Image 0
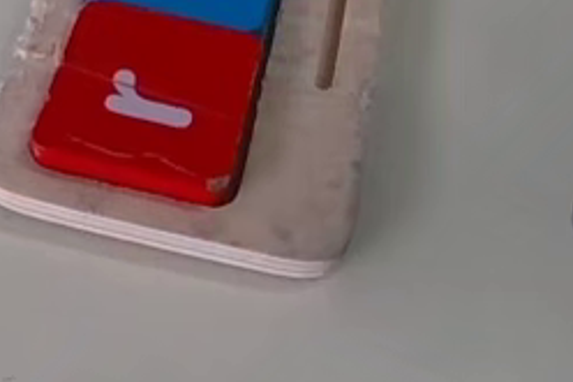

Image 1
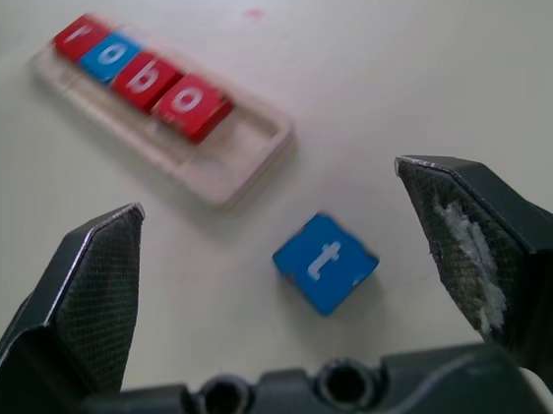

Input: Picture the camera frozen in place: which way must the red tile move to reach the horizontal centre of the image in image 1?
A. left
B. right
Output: B
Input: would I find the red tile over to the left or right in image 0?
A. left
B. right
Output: A
